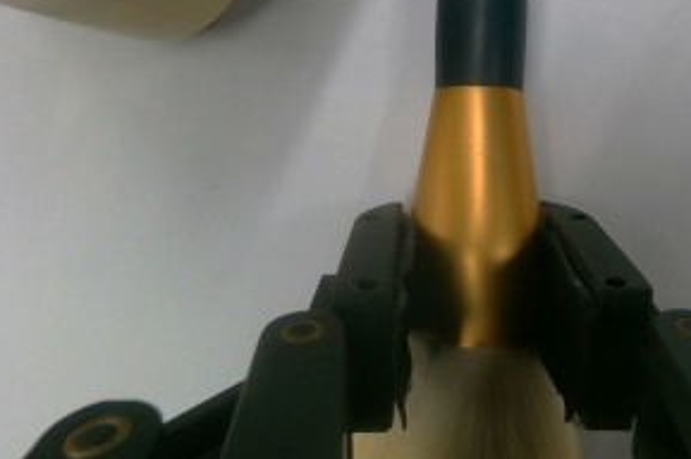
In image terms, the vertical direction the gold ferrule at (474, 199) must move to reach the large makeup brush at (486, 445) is down.
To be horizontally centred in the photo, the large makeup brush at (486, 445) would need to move left.
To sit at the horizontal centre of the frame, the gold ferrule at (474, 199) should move left.
